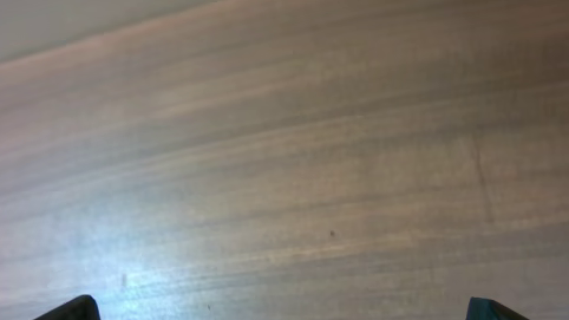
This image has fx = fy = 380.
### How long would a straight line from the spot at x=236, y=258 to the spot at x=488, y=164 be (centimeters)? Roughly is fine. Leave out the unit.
26

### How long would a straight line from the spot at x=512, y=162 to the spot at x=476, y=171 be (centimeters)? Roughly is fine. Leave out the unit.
3

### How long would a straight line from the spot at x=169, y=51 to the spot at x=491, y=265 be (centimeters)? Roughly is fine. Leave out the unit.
47

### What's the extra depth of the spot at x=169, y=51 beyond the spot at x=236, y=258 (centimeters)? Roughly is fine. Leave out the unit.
15

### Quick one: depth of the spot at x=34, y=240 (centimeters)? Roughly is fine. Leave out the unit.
46

